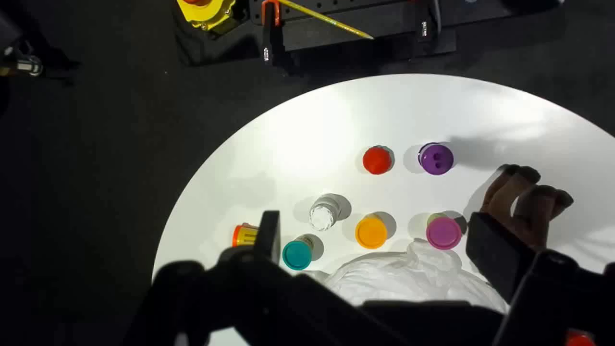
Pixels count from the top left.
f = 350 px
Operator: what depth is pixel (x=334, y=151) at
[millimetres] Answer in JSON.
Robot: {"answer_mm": 608}
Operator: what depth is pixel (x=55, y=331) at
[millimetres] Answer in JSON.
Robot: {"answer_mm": 1842}
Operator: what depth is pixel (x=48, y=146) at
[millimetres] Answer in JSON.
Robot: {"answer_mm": 1663}
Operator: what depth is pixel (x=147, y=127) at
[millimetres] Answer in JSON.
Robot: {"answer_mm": 1535}
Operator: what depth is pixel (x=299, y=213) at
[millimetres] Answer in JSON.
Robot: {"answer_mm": 640}
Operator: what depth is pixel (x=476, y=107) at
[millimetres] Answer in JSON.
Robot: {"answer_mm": 545}
